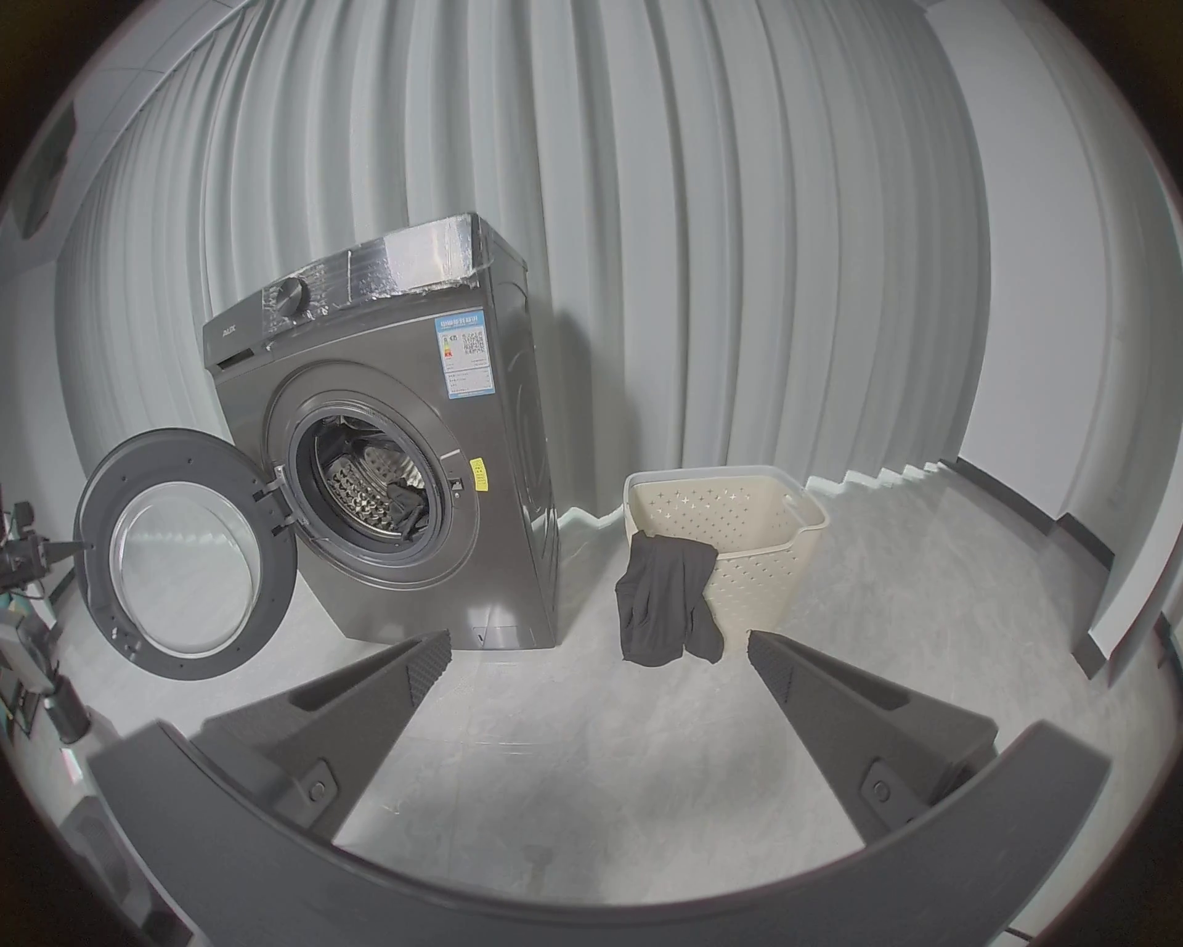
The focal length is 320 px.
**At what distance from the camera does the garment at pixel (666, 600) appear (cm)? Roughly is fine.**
50 cm.

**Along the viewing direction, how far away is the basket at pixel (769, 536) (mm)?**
729 mm.

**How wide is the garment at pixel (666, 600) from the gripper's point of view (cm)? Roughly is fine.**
16 cm.

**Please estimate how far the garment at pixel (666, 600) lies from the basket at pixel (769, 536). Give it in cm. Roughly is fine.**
39 cm.

